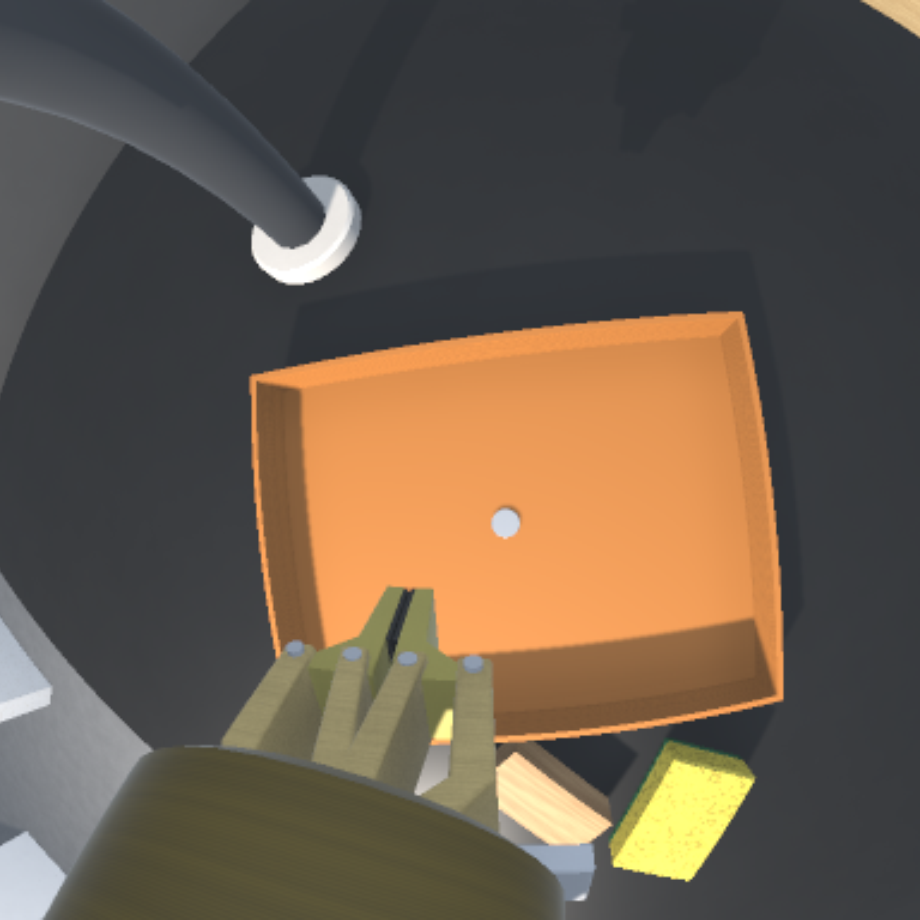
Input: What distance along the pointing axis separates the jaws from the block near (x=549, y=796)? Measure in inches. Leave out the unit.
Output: 2.8
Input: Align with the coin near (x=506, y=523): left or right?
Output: right
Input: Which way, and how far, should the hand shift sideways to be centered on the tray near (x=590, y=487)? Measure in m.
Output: right: 0.074
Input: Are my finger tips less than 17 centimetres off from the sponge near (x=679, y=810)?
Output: No.
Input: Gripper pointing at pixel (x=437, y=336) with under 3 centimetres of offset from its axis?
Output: No.
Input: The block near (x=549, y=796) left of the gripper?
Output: No.
